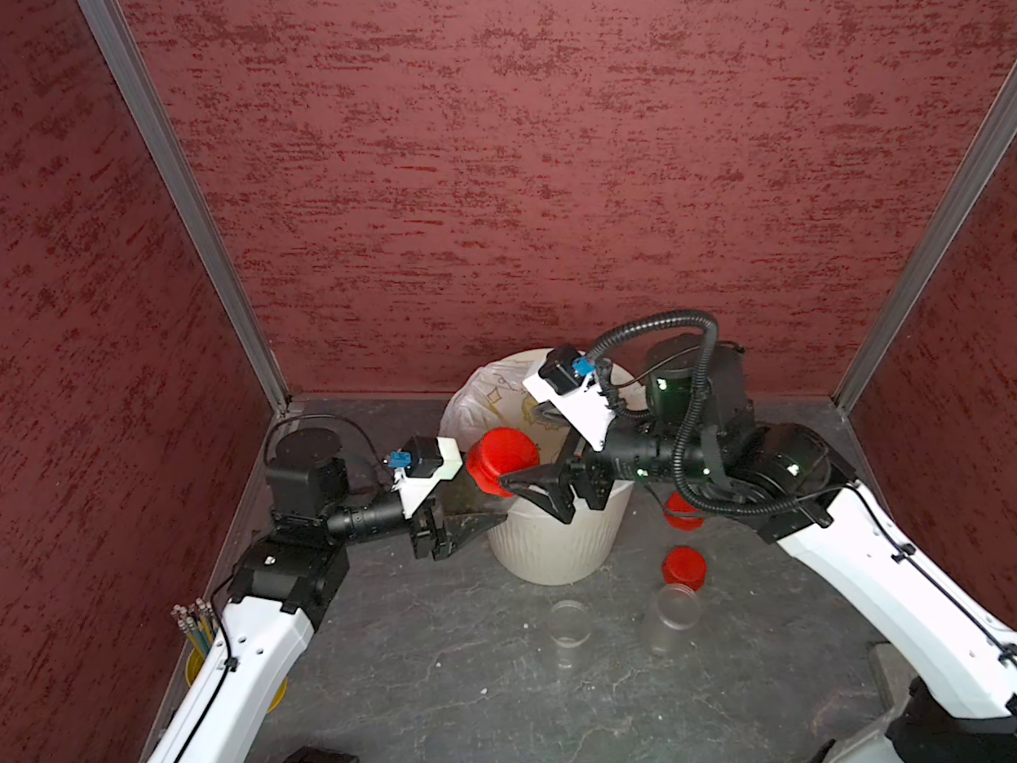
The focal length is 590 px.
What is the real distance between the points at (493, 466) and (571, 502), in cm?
9.0
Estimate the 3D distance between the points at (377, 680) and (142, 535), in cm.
39.3
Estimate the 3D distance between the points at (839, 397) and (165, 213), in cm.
128.2
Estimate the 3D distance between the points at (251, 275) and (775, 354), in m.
0.998
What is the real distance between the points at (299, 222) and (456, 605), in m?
0.678
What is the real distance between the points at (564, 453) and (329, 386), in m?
0.888
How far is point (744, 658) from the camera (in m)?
0.897
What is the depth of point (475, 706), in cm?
84.7
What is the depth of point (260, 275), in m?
1.050
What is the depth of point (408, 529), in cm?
60.7
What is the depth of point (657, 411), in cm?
47.3
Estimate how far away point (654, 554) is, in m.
1.008
